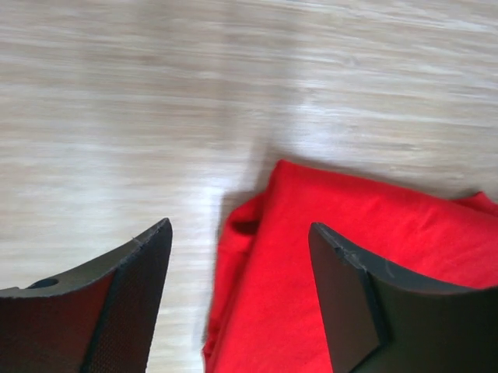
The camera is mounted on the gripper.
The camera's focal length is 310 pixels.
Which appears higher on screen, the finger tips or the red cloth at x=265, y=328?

The finger tips

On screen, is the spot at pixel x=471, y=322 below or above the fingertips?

Below

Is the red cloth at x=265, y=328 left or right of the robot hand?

Right

